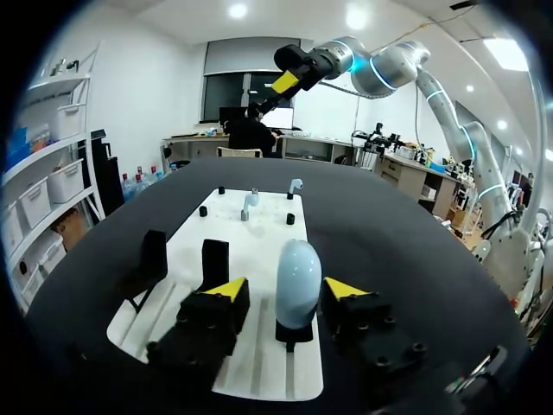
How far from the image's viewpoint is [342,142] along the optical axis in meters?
2.279

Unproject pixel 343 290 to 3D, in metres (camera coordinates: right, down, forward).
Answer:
(0.033, 0.045, 0.092)

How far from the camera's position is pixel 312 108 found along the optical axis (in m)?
2.316

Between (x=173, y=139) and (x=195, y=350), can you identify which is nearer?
(x=195, y=350)

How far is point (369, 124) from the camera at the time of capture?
2312 mm

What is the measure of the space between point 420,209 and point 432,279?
0.848ft

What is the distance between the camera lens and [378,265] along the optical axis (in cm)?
18.2

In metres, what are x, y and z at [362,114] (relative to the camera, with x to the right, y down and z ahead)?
(1.157, -1.442, 2.267)

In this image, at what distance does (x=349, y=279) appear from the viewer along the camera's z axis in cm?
16.3

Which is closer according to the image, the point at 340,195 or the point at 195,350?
the point at 195,350

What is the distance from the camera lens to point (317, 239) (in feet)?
0.729

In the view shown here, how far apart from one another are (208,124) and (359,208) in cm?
296.1

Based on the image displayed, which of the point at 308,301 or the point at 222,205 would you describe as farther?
the point at 222,205

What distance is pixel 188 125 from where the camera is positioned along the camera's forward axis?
2.461 meters

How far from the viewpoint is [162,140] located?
6.681ft

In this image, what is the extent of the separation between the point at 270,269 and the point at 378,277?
0.375 ft

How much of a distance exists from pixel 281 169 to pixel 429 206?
2027 millimetres

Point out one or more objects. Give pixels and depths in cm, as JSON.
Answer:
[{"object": "upright-standing earbud case", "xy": [298, 275], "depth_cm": 8.4}]
